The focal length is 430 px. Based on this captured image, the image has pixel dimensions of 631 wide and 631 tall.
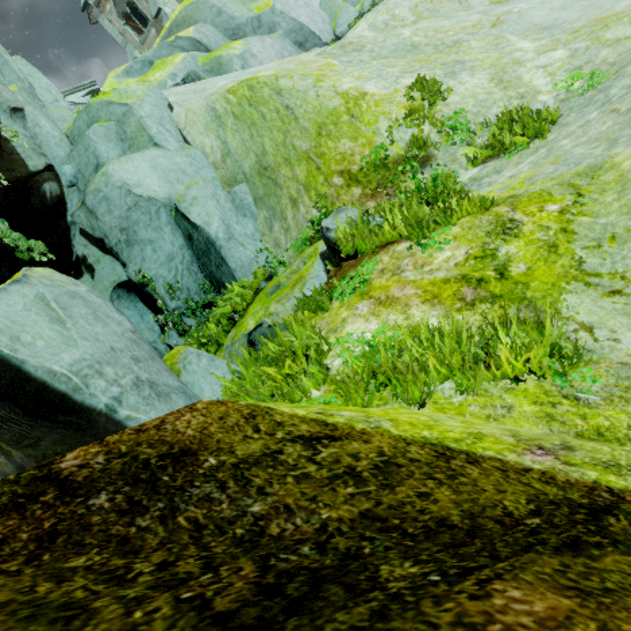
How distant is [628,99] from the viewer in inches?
241

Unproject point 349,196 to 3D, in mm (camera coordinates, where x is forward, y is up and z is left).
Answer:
(9014, 2455, -650)

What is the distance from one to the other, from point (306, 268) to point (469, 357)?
4096 millimetres

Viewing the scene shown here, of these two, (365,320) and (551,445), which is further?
(365,320)

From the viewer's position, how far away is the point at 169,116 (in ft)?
35.3

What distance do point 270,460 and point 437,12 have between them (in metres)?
18.5

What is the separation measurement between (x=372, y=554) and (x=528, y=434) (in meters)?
1.52

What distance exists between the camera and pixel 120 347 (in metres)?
3.60

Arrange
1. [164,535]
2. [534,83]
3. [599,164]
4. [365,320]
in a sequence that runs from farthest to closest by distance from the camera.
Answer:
[534,83] > [599,164] > [365,320] > [164,535]

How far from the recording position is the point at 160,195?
377 inches

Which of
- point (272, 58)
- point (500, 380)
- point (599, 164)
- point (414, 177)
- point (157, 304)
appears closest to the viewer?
point (500, 380)

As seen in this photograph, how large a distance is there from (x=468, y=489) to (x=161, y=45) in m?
25.7

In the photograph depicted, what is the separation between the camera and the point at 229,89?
33.2 feet

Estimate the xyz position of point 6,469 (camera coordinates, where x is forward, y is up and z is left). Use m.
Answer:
(2.00, -0.76, 1.53)

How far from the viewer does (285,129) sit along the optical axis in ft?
32.1

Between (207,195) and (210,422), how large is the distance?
28.1ft

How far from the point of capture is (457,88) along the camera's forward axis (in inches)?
360

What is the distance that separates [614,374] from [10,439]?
388cm

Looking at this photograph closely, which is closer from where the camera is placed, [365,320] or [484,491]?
[484,491]

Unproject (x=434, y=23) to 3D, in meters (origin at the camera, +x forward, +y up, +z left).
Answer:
(12.13, 7.96, -3.17)

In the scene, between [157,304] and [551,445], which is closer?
[551,445]

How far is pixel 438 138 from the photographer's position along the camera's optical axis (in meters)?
8.48

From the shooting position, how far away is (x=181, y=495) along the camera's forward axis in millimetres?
1245
